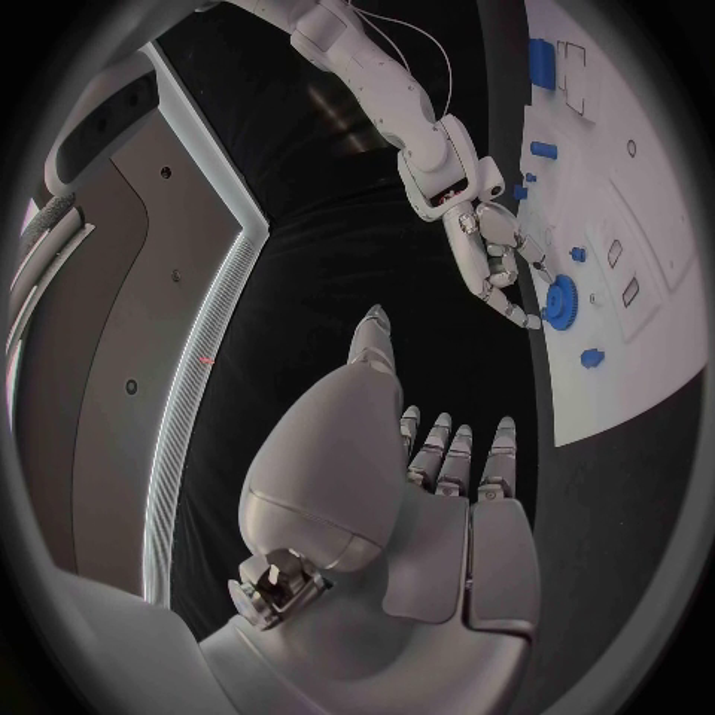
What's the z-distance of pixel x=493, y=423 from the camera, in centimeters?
50.5 cm
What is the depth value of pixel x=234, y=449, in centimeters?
87.2 cm
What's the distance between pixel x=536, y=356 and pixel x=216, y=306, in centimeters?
166.3 cm
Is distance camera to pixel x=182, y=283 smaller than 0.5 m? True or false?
False
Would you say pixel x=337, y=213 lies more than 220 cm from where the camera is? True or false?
False
